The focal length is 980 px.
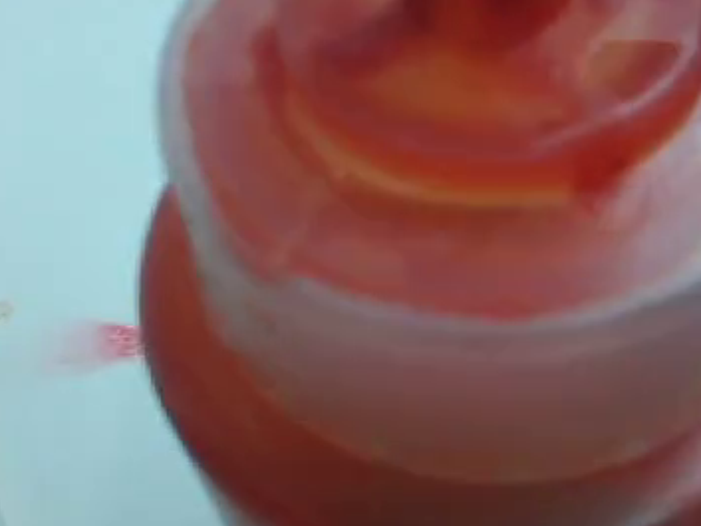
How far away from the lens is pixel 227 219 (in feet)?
0.24

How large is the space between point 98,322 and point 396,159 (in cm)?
21.2

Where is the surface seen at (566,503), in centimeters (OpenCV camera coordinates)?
(1.7, 1.9, 7.9)

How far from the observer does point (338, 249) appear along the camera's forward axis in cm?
6.9

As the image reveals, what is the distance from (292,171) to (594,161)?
0.070 feet

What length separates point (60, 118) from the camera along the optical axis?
0.31 m

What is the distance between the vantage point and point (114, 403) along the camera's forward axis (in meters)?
0.25

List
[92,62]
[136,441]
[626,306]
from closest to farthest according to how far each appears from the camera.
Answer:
[626,306] → [136,441] → [92,62]

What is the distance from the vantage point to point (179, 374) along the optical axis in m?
0.09

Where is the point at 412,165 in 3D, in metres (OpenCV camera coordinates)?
(0.004, -0.007, 0.069)

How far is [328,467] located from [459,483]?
0.036 ft

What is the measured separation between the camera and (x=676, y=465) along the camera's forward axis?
80 millimetres

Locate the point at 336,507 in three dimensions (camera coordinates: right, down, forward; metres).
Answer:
(-0.001, 0.020, 0.081)

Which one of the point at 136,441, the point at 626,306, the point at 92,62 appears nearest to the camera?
the point at 626,306

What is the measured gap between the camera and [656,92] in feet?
0.23

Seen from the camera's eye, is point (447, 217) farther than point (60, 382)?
No

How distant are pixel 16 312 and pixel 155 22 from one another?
0.399ft

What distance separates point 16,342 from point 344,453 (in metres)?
0.20

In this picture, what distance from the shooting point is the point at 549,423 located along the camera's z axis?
0.07 metres

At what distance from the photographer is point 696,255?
6.9 centimetres

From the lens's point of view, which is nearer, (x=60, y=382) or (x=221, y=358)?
(x=221, y=358)

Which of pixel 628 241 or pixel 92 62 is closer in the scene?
pixel 628 241

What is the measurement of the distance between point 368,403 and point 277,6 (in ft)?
0.11
